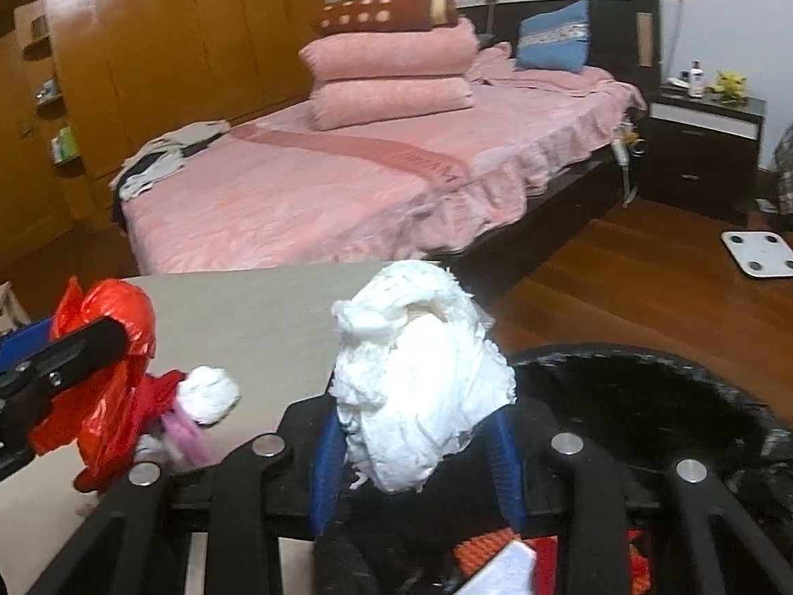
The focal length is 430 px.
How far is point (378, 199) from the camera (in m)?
0.907
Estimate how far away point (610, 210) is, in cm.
159.9
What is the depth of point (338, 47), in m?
1.341
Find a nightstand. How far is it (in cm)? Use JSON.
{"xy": [703, 145], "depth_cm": 133.0}
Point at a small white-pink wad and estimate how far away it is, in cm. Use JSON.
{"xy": [206, 397], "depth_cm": 34.1}
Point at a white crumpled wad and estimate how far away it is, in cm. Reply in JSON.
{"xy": [420, 379], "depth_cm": 9.6}
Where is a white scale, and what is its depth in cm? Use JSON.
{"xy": [761, 253], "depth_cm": 115.5}
